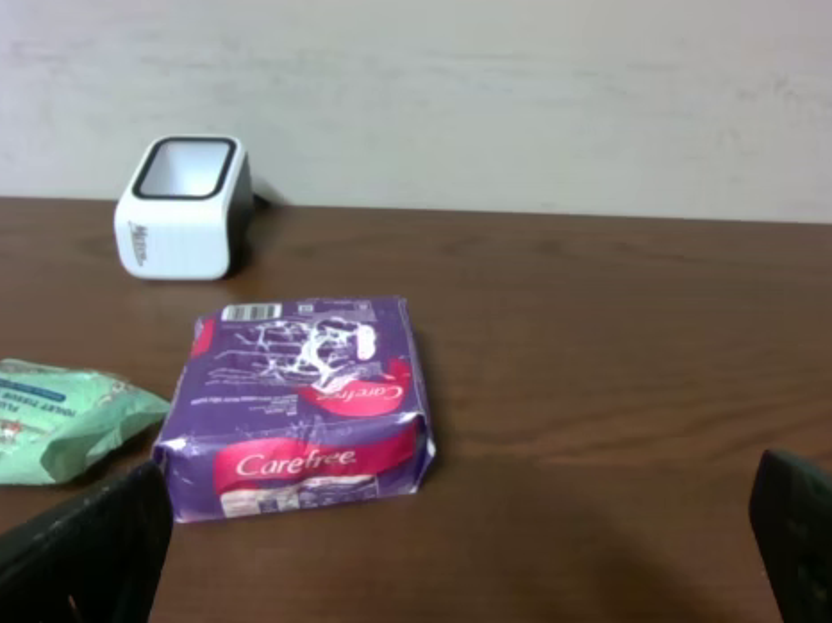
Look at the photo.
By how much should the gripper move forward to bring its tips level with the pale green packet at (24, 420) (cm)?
16.4 cm.
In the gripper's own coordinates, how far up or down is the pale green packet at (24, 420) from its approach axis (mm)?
105 mm down.
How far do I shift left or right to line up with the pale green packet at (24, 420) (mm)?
216 mm left.
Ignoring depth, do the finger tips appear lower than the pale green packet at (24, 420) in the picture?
Yes.
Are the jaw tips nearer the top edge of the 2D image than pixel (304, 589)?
Yes.
